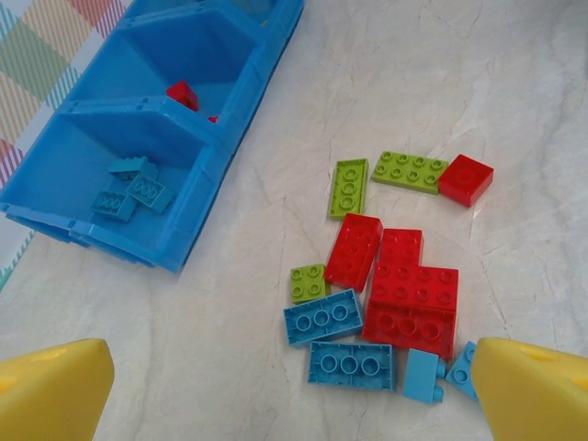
* **the blue brick at [347, 365] → the lime brick at [402, 170] length (millimeters):** 182
* **farthest of the bright blue bin at [117, 115] and the blue brick at [347, 365]:** bright blue bin
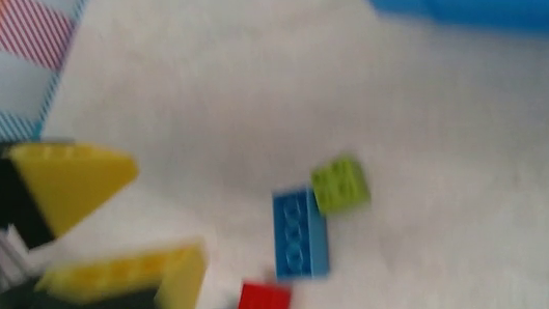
* **the lime green square brick at [339, 183] → the blue lego at [300, 226] length (millimeters):** 41
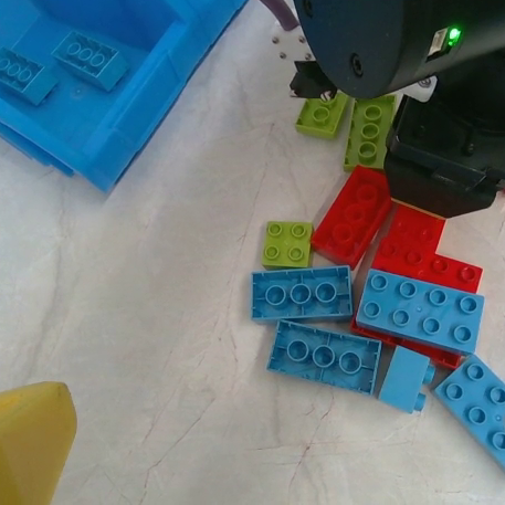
* **the green brick at [286, 248] → the bright blue bin at [161, 21] length (millimeters):** 211
